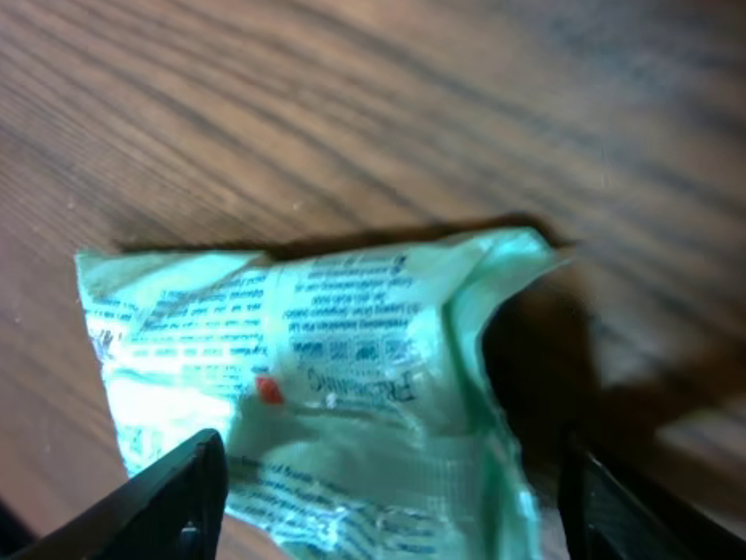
[request] So is the green packet at x=312, y=353 left of the fingers, or right of them?
[reply] I'd say left.
[request] Up-down offset from the TCP line to the green packet at x=312, y=353, per the wrist camera, in centimetres?
[reply] Move 2 centimetres up.
[request] What's the camera depth reading for the green packet at x=312, y=353, in centimetres?
[reply] About 9 centimetres from the camera.
